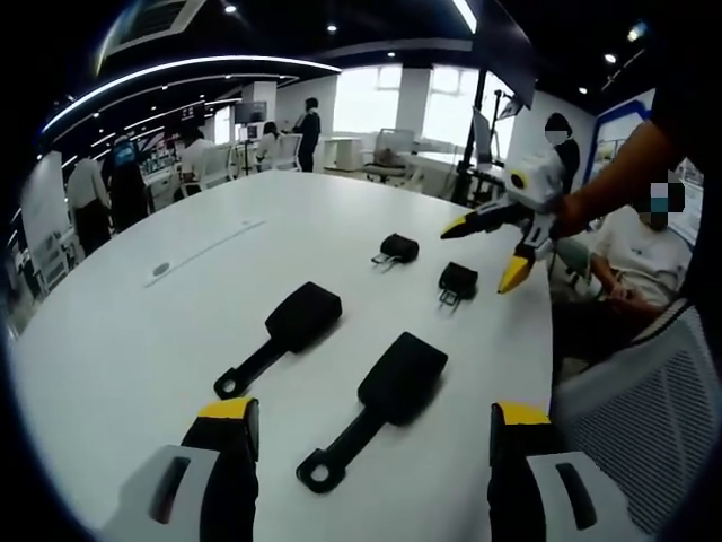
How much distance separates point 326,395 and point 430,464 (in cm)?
10.5

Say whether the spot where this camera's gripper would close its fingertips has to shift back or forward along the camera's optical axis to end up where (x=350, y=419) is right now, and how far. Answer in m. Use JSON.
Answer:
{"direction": "forward", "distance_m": 0.058}

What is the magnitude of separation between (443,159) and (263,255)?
2.038 meters

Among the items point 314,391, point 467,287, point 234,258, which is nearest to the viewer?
point 314,391

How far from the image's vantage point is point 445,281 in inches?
12.18

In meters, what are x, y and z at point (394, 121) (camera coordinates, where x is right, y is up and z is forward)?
(0.459, 3.450, 3.964)

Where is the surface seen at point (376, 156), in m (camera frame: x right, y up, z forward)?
(0.054, 1.630, 2.575)

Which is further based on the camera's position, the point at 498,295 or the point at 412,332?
the point at 498,295

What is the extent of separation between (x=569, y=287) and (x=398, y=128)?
429.2cm

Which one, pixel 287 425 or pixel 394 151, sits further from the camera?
pixel 394 151

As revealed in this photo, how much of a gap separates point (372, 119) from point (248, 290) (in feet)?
17.374

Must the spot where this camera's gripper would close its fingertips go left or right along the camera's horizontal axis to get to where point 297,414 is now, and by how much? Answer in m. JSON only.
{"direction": "left", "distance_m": 0.065}

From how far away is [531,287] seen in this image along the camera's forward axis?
344mm

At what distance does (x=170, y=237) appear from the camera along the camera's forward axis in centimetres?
40.8

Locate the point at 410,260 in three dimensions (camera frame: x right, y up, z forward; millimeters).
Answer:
(60, 47, 371)

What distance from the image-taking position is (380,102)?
12.616ft

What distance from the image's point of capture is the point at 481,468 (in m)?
0.138

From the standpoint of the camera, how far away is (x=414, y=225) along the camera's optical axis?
0.488 meters

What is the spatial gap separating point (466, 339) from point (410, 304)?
0.268 ft

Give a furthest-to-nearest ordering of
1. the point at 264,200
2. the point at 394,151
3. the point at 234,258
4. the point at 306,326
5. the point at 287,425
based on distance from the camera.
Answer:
the point at 394,151 → the point at 264,200 → the point at 234,258 → the point at 306,326 → the point at 287,425

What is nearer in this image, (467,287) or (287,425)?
(287,425)

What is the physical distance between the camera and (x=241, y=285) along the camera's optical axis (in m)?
0.294

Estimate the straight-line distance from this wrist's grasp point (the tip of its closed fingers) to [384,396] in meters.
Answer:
0.058

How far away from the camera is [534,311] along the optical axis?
29.6 centimetres

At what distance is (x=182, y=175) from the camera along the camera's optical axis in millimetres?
1861

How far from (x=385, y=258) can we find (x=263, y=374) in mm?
249

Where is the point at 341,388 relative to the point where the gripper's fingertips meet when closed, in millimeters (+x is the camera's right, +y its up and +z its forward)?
(-30, -28, 80)
